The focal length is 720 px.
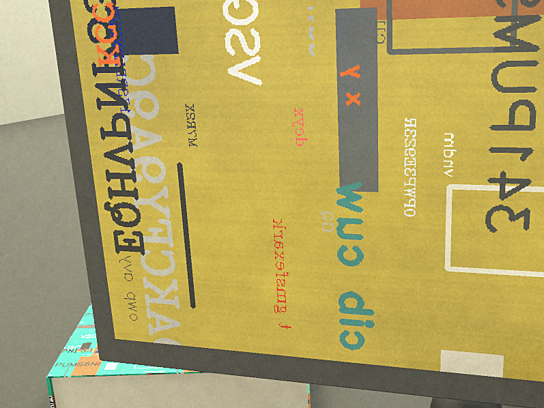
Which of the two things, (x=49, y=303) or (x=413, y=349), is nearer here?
(x=413, y=349)

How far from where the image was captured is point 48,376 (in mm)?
428

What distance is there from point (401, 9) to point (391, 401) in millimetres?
285

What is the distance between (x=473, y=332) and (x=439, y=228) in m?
0.04

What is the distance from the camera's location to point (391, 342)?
260 mm

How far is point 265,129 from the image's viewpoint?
0.814ft

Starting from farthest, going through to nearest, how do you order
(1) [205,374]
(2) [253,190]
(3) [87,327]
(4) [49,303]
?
(4) [49,303] → (3) [87,327] → (1) [205,374] → (2) [253,190]

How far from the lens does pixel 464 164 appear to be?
233 millimetres

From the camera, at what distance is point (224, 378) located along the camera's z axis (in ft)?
1.40

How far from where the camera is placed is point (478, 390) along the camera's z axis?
0.26 m

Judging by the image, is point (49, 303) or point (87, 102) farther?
point (49, 303)

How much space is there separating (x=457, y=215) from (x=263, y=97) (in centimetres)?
7.6

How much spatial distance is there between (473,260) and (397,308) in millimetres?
32

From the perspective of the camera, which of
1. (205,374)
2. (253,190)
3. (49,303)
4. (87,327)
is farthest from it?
(49,303)

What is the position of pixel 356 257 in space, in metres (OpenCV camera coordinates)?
(0.030, 0.019, 0.253)

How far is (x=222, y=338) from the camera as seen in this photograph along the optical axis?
280mm

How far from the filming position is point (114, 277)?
11.22 inches

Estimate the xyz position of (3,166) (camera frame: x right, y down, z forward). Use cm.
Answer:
(-39.9, -5.5, 106.8)

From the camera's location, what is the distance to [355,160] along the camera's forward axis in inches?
9.55

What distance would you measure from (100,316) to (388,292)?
0.388 feet

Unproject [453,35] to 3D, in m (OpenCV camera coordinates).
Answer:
(0.056, -0.052, 0.221)

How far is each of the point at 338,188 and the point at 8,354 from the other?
1.205ft
